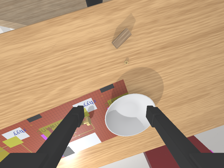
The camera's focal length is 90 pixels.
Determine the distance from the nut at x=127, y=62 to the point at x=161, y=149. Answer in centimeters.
140.1cm
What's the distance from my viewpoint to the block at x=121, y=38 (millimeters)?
235mm
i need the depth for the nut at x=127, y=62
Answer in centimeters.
27.3cm
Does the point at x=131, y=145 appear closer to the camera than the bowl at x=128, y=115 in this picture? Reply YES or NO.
NO
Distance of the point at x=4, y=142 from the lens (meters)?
0.320m
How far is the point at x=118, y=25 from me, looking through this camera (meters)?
0.238m
